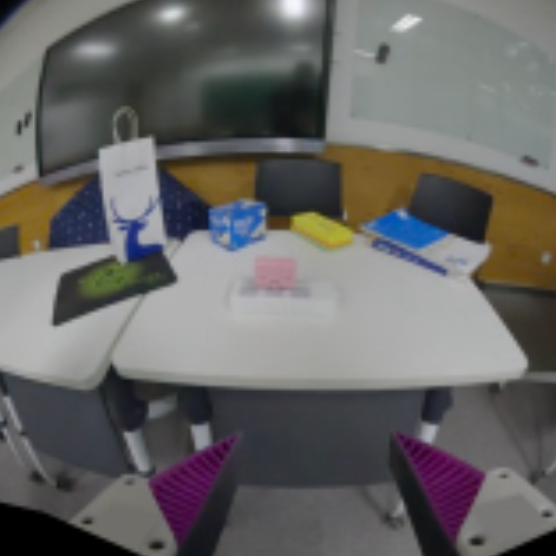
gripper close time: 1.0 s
What is the Euclidean distance between the table at pixel <295, 334> and the point at <476, 104>? Answer in meters. Tell me briefly.
Answer:
I get 1.84 metres.
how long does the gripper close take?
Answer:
1.0 s
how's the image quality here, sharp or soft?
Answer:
It's fairly soft and low-res, with wide-angle distortion bending the edges.
Give the 3D distance separating the point at <501, 278> and the point at <522, 256>. Answer in meters. Tell me briefly.
Answer:
0.26 metres or so.
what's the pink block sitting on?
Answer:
It's on top of a white, see-through-looking case on the table.
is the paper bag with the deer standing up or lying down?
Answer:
standing upright
Is the point at <522, 256> or is the table at pixel <295, 334> the farther one from the camera? Tell me briefly.
Answer:
The point at <522, 256> is further away.
